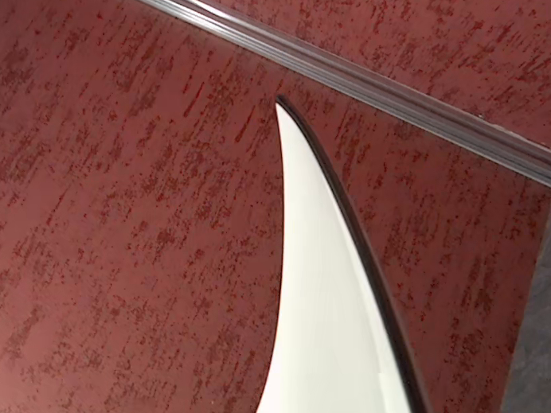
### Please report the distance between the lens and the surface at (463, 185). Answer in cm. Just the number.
82.3

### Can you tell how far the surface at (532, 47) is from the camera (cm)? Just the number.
64.9

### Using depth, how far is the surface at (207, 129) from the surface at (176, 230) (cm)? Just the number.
15.2

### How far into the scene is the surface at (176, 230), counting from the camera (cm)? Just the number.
75.5

